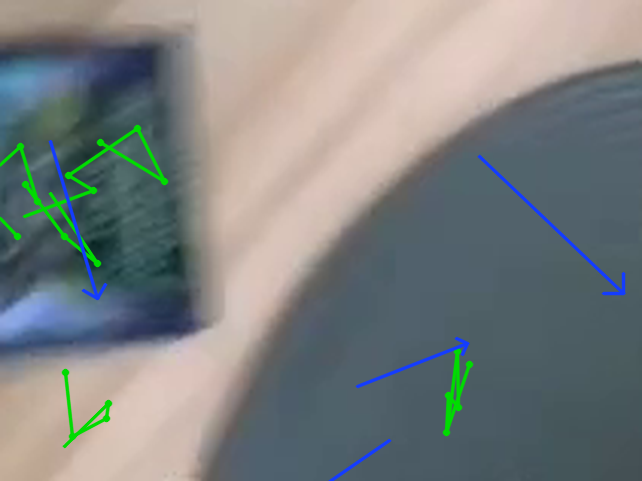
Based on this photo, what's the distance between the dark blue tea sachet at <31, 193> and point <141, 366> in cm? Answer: My estimate is 4.3 cm.
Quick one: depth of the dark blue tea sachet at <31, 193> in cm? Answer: The camera is 19.6 cm from the dark blue tea sachet at <31, 193>.
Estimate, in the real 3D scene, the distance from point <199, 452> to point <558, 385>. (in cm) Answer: Looks like 9.9 cm.
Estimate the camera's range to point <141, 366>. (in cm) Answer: That's 20.7 cm.
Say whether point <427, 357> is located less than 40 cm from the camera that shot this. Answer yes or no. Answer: yes
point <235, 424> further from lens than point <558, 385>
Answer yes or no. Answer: no
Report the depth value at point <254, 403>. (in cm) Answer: I'd say 21.6 cm.
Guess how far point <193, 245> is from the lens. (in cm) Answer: 21.3 cm or so.
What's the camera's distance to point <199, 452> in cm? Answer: 21.0 cm, roughly.
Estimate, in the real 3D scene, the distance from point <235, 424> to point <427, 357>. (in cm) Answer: Approximately 5.2 cm.
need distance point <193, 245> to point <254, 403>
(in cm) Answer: Somewhere around 3.7 cm.
